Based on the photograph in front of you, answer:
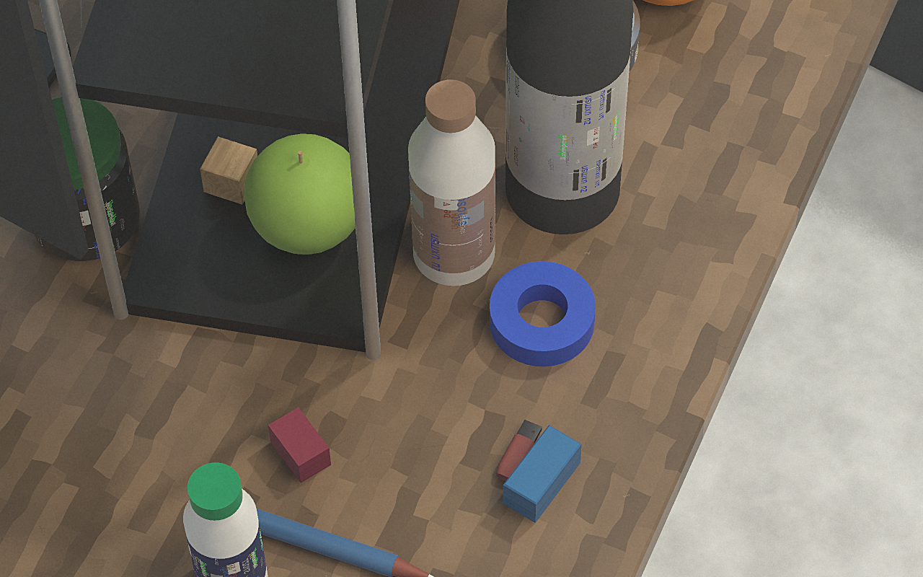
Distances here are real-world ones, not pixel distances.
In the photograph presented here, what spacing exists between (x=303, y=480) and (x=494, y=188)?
0.216m

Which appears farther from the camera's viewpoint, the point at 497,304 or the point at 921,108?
the point at 921,108

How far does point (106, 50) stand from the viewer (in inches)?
56.07

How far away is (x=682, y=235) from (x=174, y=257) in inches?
13.01

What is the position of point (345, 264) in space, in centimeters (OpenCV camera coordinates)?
(-7.4, -1.6, 162.2)

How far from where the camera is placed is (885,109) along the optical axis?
9.108 feet

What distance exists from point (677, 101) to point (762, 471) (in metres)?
0.901

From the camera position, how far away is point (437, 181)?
5.025 ft

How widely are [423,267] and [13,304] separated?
0.265 meters

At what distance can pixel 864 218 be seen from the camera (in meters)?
2.699

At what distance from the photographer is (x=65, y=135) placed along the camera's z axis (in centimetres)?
157.8

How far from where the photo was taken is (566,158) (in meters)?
1.576

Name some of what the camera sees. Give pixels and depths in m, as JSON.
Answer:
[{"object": "bottle", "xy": [222, 525], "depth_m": 1.424}]

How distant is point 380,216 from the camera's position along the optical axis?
5.385 feet

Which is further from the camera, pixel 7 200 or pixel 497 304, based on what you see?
pixel 497 304

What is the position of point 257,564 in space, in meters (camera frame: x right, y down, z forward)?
(-0.120, 0.161, 1.475)

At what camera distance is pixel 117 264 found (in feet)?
5.379
